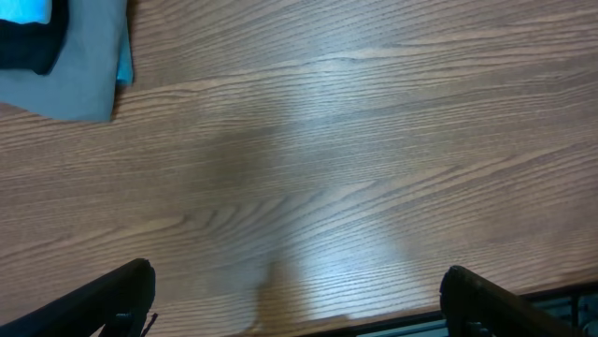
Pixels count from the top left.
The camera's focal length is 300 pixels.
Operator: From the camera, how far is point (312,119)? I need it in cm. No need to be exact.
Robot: About 38 cm.
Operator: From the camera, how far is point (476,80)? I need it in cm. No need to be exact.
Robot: About 38 cm.
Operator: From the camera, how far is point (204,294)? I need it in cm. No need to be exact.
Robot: About 41 cm.
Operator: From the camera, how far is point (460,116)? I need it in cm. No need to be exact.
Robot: About 38 cm.
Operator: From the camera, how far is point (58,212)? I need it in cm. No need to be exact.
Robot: About 39 cm.
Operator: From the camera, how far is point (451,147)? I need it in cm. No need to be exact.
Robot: About 39 cm.
